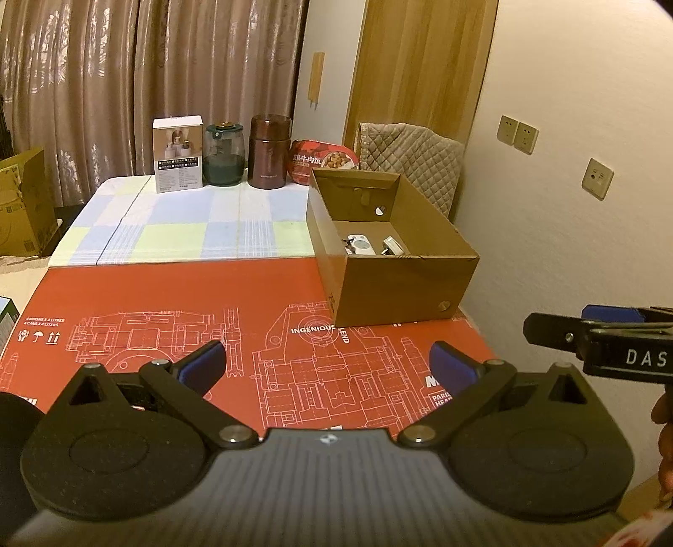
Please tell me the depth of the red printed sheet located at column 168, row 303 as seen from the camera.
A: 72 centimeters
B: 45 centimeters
B: 45 centimeters
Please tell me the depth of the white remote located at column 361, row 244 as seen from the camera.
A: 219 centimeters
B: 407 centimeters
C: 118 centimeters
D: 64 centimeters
D: 64 centimeters
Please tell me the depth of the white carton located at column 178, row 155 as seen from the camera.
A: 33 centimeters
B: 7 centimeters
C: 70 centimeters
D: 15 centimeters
C: 70 centimeters
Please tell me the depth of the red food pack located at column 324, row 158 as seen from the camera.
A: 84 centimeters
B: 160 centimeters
A: 84 centimeters
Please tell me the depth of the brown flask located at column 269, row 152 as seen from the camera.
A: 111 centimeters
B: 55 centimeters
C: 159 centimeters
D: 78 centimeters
D: 78 centimeters
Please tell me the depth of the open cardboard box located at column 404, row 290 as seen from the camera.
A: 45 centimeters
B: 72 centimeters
A: 45 centimeters
